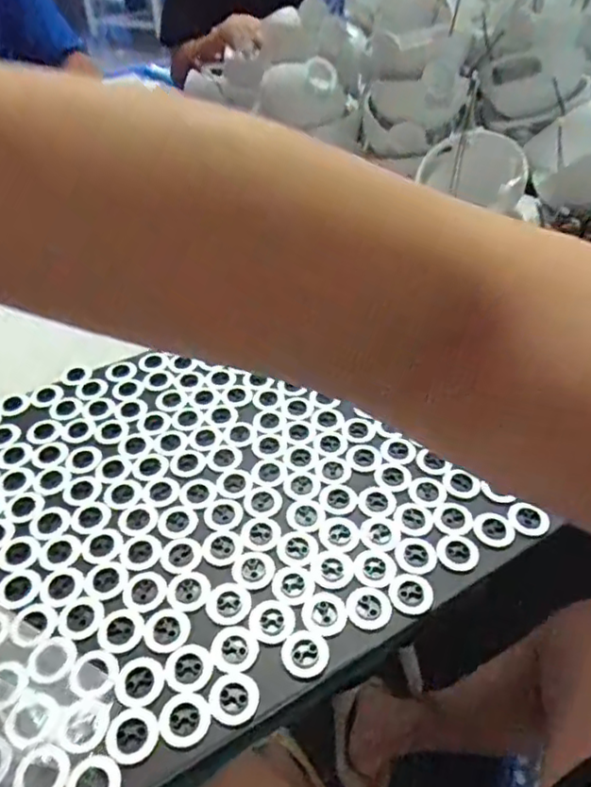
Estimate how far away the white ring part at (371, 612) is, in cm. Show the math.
Edge pixels: (346, 609), (392, 609)
Real span ≈ 3.0 cm
Span in pixels = 392 - 346 = 46 px
Focal length ≈ 610 px
Depth = focal length × real span / span in pixels = 610 × 3.0 / 46 = 39.8 cm
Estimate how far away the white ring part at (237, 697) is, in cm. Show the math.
Edge pixels: (234, 673), (234, 727)
Real span ≈ 3.1 cm
Span in pixels = 727 - 673 = 54 px
Depth = focal length × real span / span in pixels = 610 × 3.1 / 54 = 35.0 cm
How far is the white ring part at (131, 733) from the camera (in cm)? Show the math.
Edge pixels: (131, 708), (131, 765)
Real span ≈ 3.1 cm
Span in pixels = 765 - 708 = 57 px
Depth = focal length × real span / span in pixels = 610 × 3.1 / 57 = 33.2 cm
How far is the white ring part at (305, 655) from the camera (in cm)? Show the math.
Edge pixels: (304, 630), (304, 680)
Real span ≈ 3.1 cm
Span in pixels = 680 - 630 = 50 px
Depth = focal length × real span / span in pixels = 610 × 3.1 / 50 = 37.8 cm
